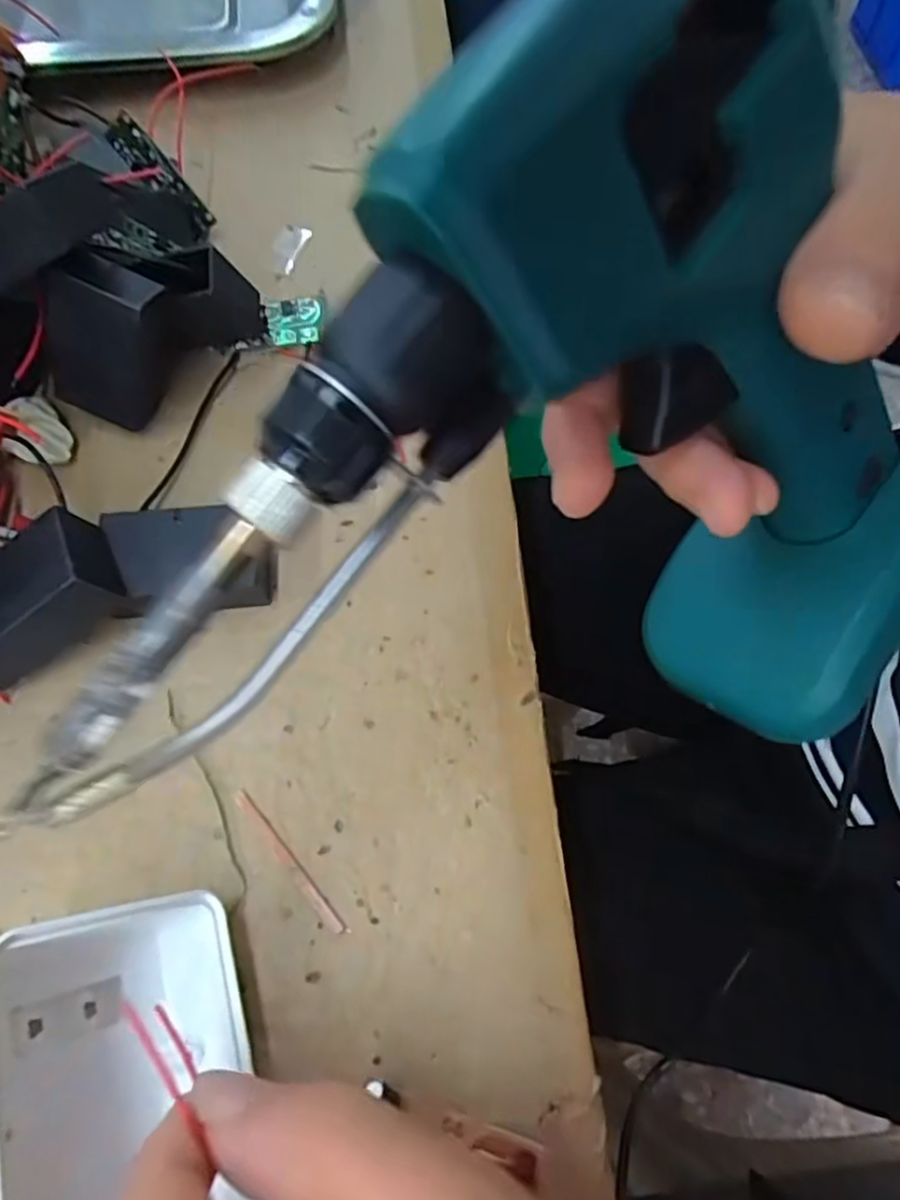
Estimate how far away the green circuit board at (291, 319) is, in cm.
25.5
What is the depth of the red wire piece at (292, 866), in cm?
18.9
